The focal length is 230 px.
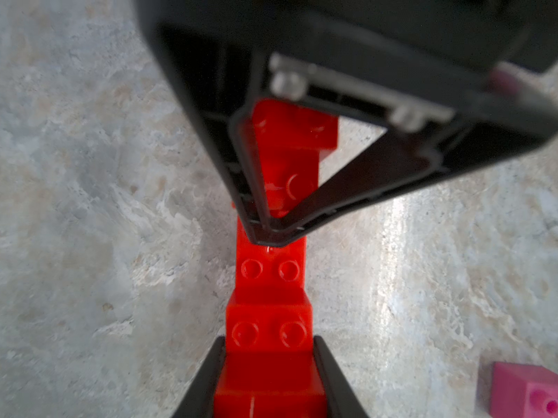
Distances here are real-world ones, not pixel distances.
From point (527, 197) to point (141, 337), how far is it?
0.821 feet

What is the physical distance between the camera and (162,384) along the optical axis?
13.9 centimetres

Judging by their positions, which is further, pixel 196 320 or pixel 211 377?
pixel 196 320

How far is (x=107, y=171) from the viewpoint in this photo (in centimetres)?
14.0

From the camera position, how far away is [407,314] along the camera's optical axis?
14.6 cm

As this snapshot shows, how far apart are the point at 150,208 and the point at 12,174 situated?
0.09 metres

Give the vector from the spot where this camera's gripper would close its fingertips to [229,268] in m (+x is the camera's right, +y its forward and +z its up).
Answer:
(-0.027, 0.048, 0.017)

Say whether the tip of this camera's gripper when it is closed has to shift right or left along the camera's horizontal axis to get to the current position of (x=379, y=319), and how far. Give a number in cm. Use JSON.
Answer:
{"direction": "right", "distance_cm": 6.5}

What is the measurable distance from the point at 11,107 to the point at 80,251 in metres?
0.09

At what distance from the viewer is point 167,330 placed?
0.14 meters

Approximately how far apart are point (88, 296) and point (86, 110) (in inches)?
4.23

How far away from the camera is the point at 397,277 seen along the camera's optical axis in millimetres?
146

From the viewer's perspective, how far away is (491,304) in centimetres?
14.9

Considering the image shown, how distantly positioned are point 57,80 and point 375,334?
245 mm

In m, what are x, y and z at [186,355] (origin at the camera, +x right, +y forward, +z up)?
(-0.057, 0.140, -0.084)

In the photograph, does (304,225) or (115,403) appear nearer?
(304,225)

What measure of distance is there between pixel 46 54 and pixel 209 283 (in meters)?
0.17

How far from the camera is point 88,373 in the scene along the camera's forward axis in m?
0.14

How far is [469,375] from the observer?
0.15 m

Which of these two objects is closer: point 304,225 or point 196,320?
point 304,225

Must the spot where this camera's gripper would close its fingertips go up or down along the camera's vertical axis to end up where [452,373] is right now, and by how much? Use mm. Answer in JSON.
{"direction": "down", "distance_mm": 43}

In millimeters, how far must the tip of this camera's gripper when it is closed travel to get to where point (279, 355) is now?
17

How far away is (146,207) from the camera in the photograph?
0.462 ft

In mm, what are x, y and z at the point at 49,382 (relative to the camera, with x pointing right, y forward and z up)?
(-142, 137, -101)

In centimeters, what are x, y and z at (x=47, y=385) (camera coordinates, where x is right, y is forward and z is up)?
(-14.3, 13.7, -10.2)
